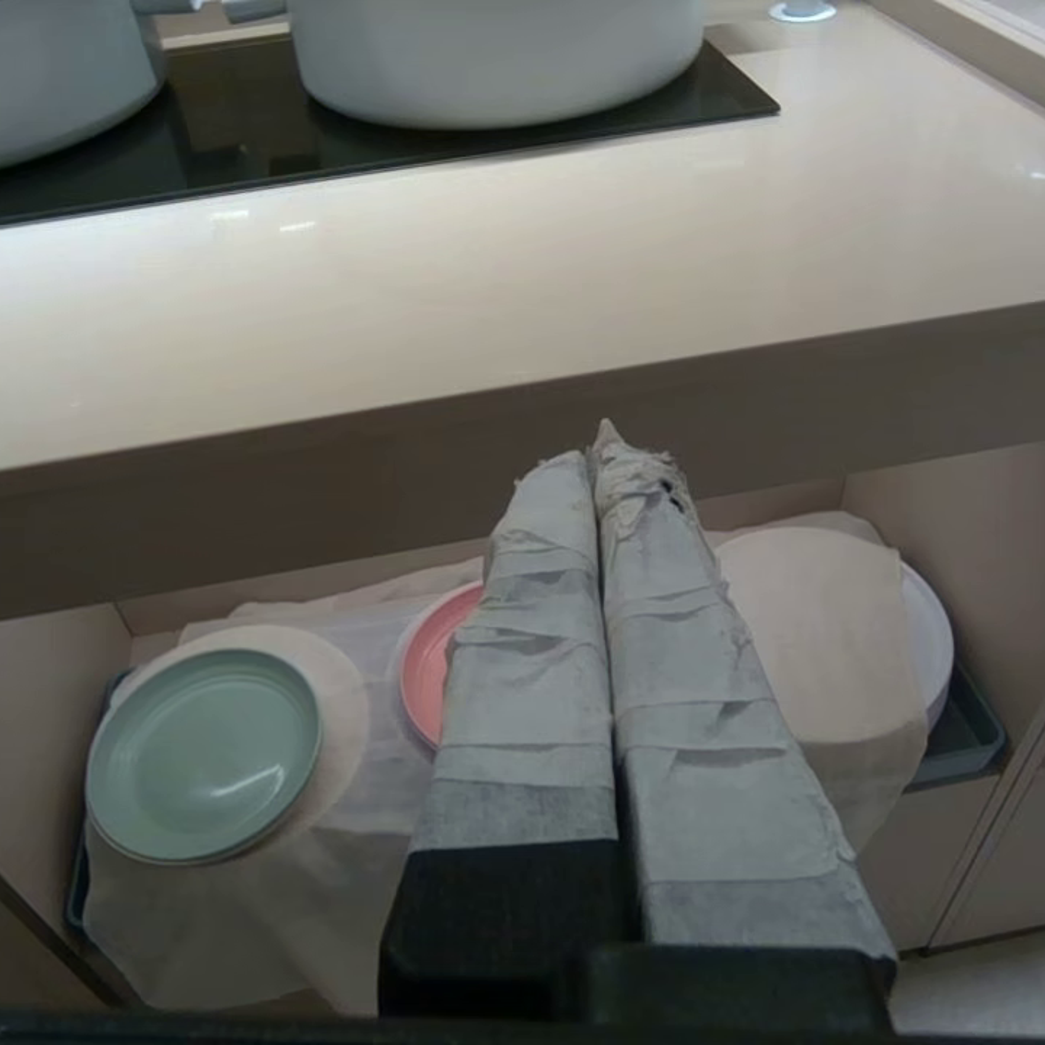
[request] Give me the width of the light-blue plate, please. A rough figure will do.
[reply] approximately 0.19 metres
